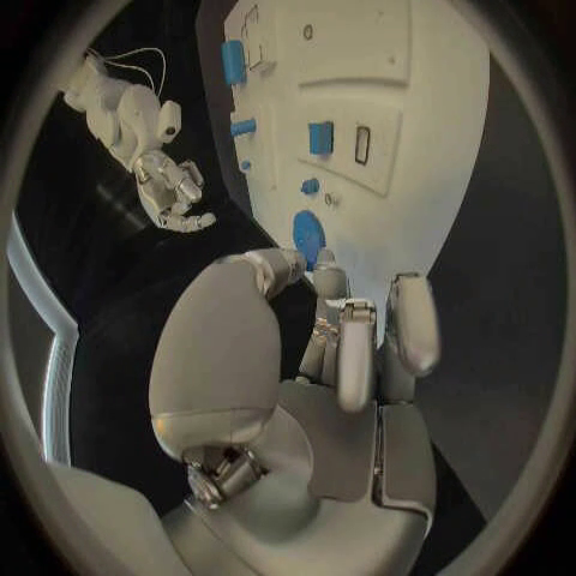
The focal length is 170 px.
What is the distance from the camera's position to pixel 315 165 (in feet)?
0.552

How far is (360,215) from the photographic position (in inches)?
6.06

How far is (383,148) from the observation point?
94 mm

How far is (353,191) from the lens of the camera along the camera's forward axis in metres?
0.147

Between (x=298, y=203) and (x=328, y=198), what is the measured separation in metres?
0.085

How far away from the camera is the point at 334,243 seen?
0.211 m

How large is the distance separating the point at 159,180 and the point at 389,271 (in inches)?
13.35

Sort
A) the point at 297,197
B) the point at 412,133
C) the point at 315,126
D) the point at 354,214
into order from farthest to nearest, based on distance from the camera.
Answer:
1. the point at 297,197
2. the point at 354,214
3. the point at 315,126
4. the point at 412,133

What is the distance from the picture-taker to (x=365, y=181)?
0.125m

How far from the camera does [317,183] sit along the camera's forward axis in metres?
0.183

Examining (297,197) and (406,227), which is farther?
(297,197)

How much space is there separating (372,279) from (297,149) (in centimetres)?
15.8

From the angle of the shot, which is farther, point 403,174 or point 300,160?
point 300,160

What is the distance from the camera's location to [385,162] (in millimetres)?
99

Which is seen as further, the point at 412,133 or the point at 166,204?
the point at 166,204

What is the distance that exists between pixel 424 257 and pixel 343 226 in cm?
9.6

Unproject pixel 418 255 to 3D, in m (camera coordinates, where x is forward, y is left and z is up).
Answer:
(0.116, -0.111, 0.025)

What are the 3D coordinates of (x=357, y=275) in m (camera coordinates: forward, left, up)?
(0.200, -0.084, 0.015)

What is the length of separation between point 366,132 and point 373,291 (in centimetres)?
13.9

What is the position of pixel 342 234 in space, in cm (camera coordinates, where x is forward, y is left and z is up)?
(19.1, -6.3, 5.5)

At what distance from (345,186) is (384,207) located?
0.047 metres

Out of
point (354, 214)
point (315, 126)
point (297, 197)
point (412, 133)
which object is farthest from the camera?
point (297, 197)

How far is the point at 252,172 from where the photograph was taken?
0.312 meters
